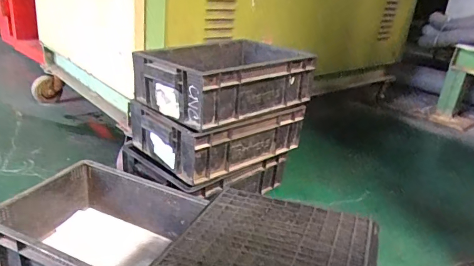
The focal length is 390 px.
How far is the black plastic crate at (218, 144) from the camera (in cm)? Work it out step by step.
Edges: (132, 141), (298, 145)
Physical span ~ 39.4 cm
Span in the image = sqrt((298 - 132)**2 + (145 - 141)**2) = 166 px
Depth = focal length * physical span / span in the image = 390 * 39.4 / 166 = 92.6 cm
